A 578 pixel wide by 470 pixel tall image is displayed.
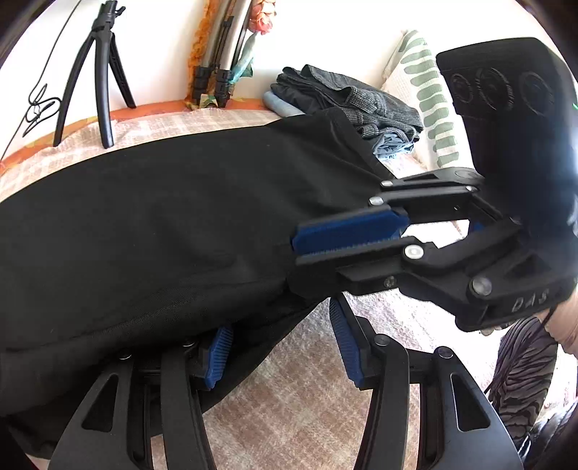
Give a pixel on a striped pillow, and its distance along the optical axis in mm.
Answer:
(426, 94), 470 mm

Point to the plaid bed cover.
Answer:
(307, 416)

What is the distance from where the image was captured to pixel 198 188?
0.170 m

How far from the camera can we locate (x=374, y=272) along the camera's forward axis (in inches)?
2.79

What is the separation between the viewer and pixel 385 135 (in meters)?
0.289

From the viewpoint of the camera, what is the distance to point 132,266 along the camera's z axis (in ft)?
0.368

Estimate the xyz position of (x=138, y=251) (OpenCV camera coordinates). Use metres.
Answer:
(-0.093, 0.007, 0.120)

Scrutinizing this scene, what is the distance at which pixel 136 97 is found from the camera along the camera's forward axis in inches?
9.98

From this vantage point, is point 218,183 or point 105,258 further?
point 218,183

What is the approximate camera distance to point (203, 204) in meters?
0.161

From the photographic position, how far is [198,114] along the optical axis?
0.887 ft

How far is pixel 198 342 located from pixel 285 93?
0.426 meters

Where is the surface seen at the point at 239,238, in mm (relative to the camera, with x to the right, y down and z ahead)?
(-31, -1, 151)

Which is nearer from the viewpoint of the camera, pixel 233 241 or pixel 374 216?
pixel 374 216

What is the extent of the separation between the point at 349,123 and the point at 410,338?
0.873 ft

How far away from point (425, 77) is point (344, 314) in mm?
762

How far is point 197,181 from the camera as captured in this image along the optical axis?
17.4 cm

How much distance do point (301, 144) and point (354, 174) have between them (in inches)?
2.91

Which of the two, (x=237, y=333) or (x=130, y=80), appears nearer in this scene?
(x=237, y=333)
